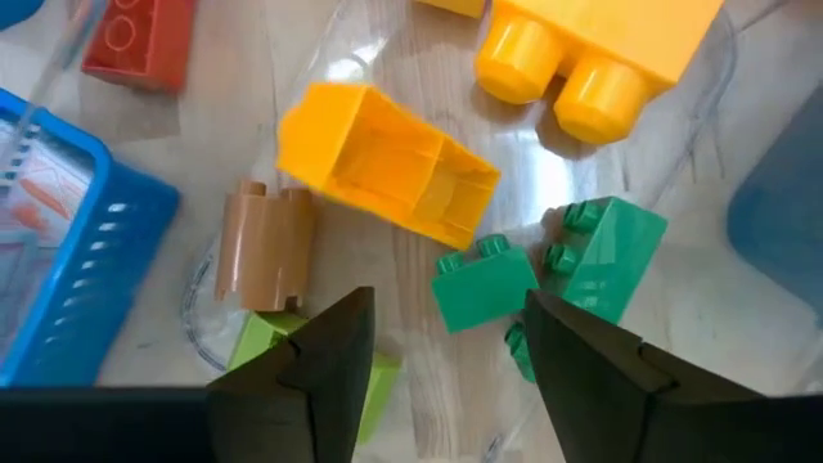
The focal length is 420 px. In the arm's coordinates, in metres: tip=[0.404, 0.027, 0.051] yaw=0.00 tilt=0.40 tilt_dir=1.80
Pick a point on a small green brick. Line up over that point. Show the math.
Small green brick: at (481, 287)
Where the gripper would land: (452, 295)
Error right in the image ≈ 0.010 m
Error up in the image ≈ 0.002 m
Image right, in the arm's axes = (cos(yaw), sin(yaw)) = (cos(0.00), sin(0.00)) = (1.000, 0.000)
Image up, in the arm's axes = (-sin(yaw), cos(yaw)) = (0.000, 1.000)
Move = error right × image right + error up × image up = 0.010 × (1.000, 0.000) + 0.002 × (0.000, 1.000) = (0.010, 0.002) m
New position = tip + move = (0.404, 0.027) + (0.010, 0.002) = (0.414, 0.029) m
Distance to move = √(0.010² + 0.002²) = 0.010 m
Lined up already (within 0.02 m)? 0.010 < 0.02, so yes
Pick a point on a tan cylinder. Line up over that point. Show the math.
Tan cylinder: at (266, 238)
Where the gripper would land: (452, 295)
Error right in the image ≈ -0.065 m
Error up in the image ≈ 0.018 m
Image right, in the arm's axes = (cos(yaw), sin(yaw)) = (cos(0.00), sin(0.00)) = (1.000, 0.000)
Image up, in the arm's axes = (-sin(yaw), cos(yaw)) = (0.000, 1.000)
Move = error right × image right + error up × image up = -0.065 × (1.000, 0.000) + 0.018 × (0.000, 1.000) = (-0.065, 0.018) m
New position = tip + move = (0.404, 0.027) + (-0.065, 0.018) = (0.339, 0.045) m
Distance to move = √((-0.065)² + 0.018²) = 0.067 m
Lined up already (within 0.02 m)? 0.067 ≥ 0.02, so no
